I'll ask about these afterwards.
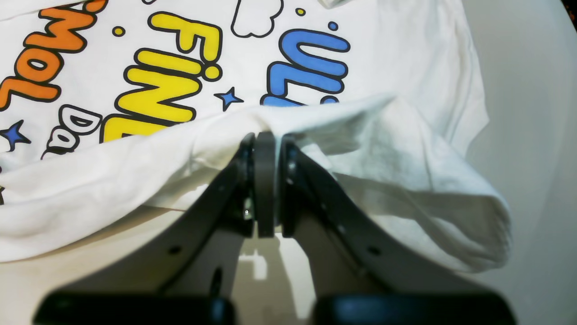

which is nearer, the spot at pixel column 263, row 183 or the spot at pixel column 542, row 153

The spot at pixel column 263, row 183

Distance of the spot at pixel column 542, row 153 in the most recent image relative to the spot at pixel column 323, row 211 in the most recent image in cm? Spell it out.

Thirty centimetres

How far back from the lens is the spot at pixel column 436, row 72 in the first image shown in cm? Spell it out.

Twenty-five centimetres

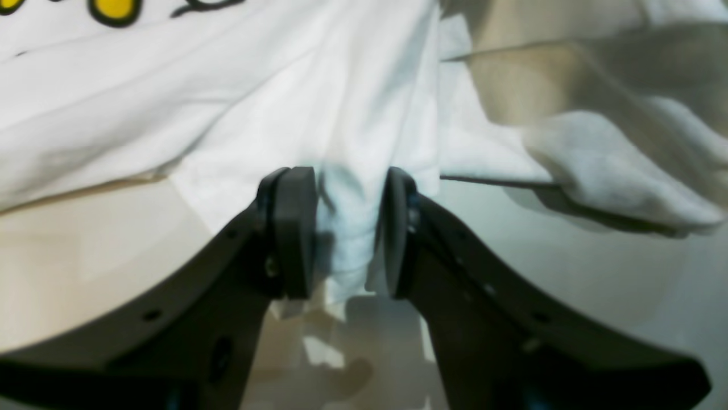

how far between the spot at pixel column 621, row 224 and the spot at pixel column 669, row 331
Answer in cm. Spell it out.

Six centimetres

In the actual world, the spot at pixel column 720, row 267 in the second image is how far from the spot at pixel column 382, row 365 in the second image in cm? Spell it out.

Eighteen centimetres

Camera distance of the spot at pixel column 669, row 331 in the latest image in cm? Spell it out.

Fifteen centimetres

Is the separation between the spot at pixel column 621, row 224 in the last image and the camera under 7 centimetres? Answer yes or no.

No

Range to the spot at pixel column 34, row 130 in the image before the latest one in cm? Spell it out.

Nineteen centimetres

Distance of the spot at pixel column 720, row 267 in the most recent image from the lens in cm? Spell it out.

Fifteen centimetres

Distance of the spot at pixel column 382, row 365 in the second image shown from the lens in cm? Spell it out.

Thirteen centimetres

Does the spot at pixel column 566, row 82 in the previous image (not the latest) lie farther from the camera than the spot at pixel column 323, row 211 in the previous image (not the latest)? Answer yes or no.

Yes

